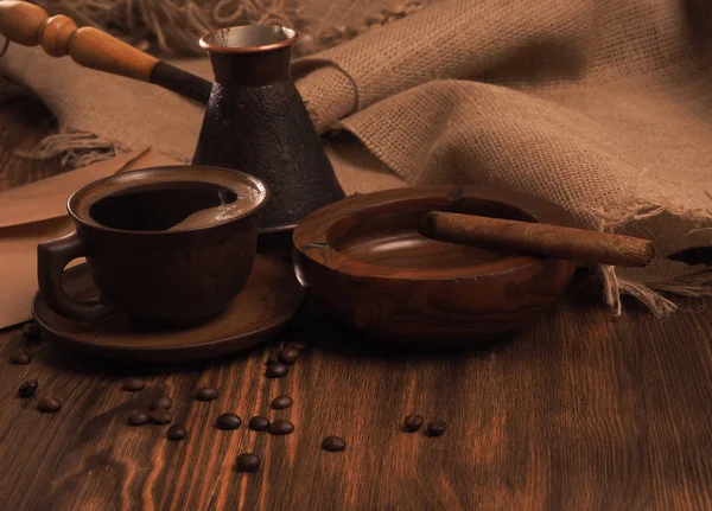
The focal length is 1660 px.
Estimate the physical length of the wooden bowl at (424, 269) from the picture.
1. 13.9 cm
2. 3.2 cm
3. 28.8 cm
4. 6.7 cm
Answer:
1
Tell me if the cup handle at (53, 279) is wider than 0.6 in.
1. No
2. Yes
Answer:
2
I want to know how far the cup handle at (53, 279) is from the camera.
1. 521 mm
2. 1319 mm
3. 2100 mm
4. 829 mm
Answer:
4
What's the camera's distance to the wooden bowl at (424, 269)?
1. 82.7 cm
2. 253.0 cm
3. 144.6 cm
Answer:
1
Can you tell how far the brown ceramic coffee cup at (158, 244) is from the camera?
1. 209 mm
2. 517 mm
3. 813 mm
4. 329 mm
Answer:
3
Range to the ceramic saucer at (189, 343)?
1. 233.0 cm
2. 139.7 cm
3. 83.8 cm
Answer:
3
